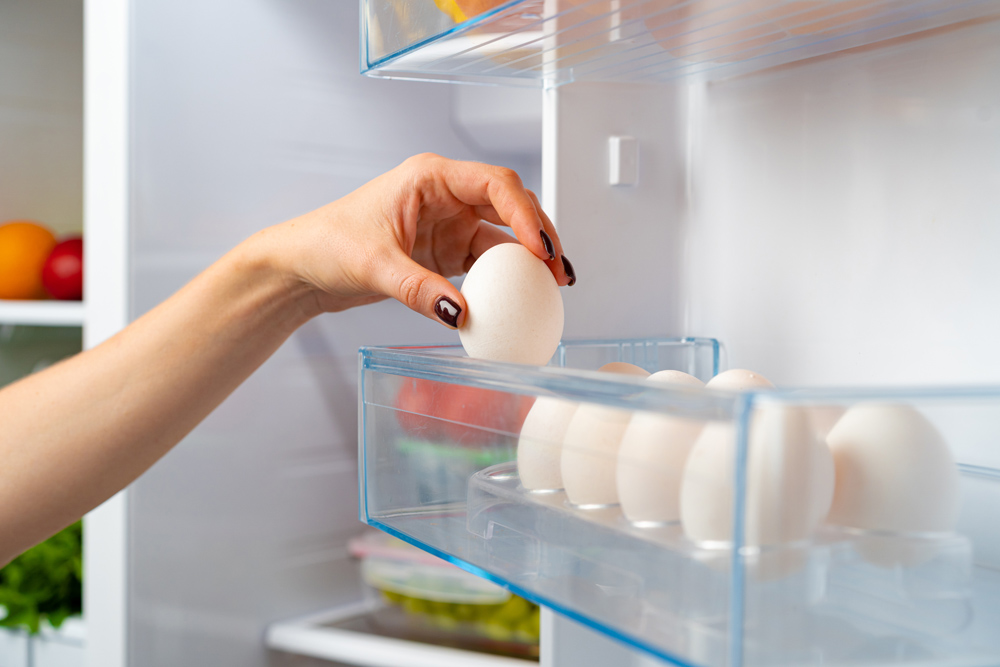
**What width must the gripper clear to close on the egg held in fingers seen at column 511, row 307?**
4.3cm

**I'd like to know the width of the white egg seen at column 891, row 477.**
4.3cm

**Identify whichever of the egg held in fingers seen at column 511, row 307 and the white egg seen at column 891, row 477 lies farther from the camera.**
the egg held in fingers

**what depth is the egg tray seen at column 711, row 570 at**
43.5cm

